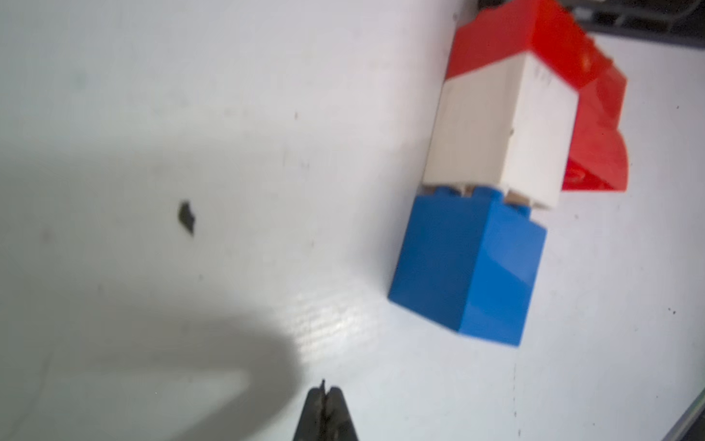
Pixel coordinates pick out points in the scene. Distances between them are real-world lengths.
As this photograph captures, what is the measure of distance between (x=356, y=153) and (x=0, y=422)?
10.8 centimetres

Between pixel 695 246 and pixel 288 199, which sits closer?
pixel 288 199

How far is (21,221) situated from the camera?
64mm

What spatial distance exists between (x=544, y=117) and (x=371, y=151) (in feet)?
0.180

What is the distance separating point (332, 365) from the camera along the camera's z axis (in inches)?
4.33

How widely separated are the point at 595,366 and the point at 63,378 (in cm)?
26.7

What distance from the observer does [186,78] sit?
7.8cm

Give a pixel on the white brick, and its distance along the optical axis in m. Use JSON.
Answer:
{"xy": [500, 134], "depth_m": 0.103}

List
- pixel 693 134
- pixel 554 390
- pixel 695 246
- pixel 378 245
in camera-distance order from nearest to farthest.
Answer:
1. pixel 378 245
2. pixel 554 390
3. pixel 693 134
4. pixel 695 246

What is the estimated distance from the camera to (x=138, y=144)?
0.243 feet

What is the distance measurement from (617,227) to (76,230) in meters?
0.266

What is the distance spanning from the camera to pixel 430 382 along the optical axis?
0.446 feet

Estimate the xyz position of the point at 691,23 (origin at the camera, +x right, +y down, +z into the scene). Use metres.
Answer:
(0.114, -0.062, 0.120)

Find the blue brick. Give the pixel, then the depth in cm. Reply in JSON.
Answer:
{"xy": [465, 266], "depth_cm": 10.0}

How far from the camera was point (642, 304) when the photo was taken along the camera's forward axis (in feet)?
0.805

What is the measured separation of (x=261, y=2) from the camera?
8.6cm

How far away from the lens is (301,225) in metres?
0.098

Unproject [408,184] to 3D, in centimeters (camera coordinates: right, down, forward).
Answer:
(2.0, -1.2, 12.0)

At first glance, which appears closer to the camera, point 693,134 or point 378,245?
point 378,245
